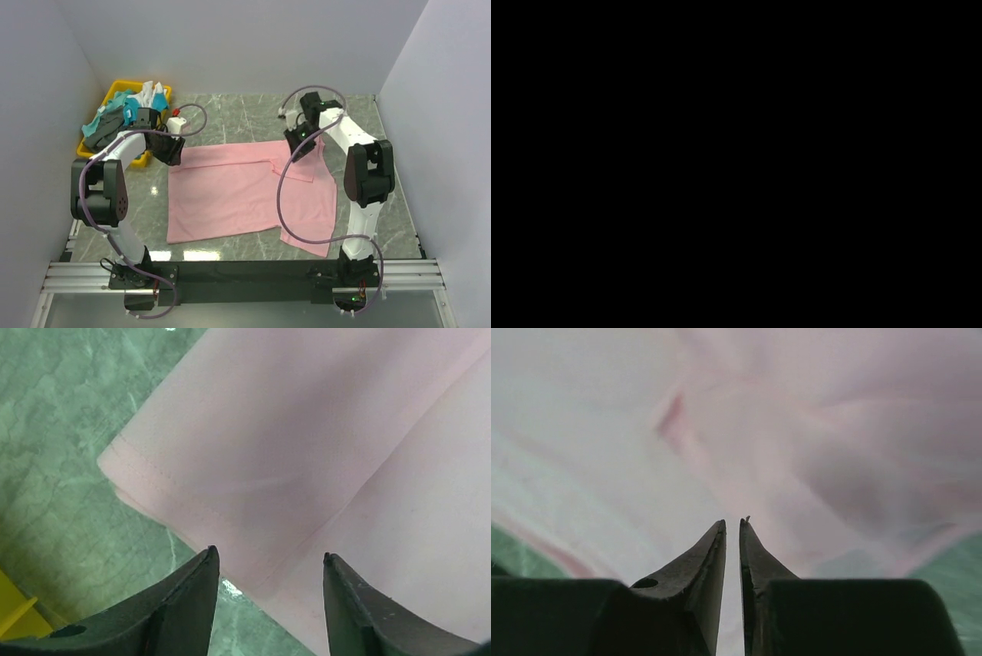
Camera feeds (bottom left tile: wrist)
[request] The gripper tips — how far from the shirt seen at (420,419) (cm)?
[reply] 9.8
